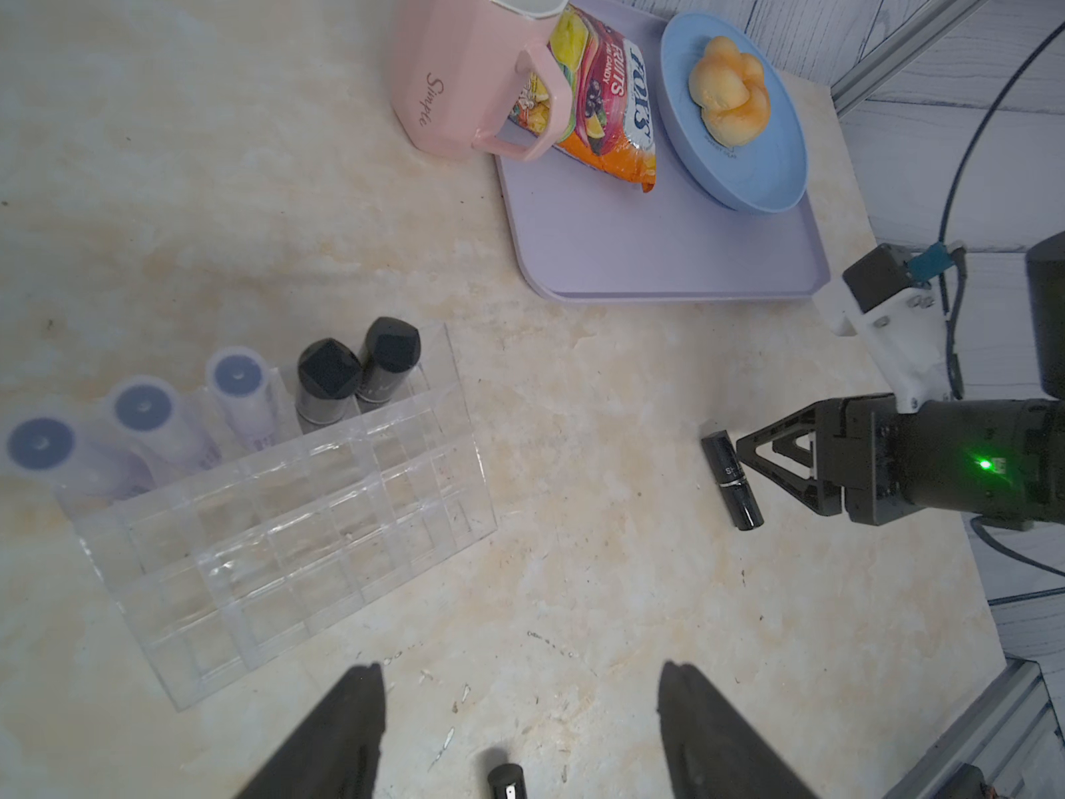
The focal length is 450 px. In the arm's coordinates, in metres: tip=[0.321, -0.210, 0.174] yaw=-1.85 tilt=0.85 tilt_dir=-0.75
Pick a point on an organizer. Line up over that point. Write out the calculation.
Organizer: pixel (303, 553)
Where the gripper would land: (371, 604)
Offset right in the picture ≈ -0.035 m
Offset up in the picture ≈ 0.023 m
Picture right, in the arm's axes = (cos(yaw), sin(yaw)) = (cos(-1.85), sin(-1.85)) = (-0.276, -0.961)
Picture up, in the arm's axes = (-sin(yaw), cos(yaw)) = (0.961, -0.276)
Move = offset right * picture right + offset up * picture up = -0.035 * (-0.276, -0.961) + 0.023 * (0.961, -0.276) = (0.032, 0.027) m
New position = tip + move = (0.321, -0.210) + (0.032, 0.027) = (0.353, -0.183) m
Length of the move = sqrt(0.032^2 + 0.027^2) = 0.042 m
Lined up already (within 0.02 m)? 0.042 >= 0.02, so no
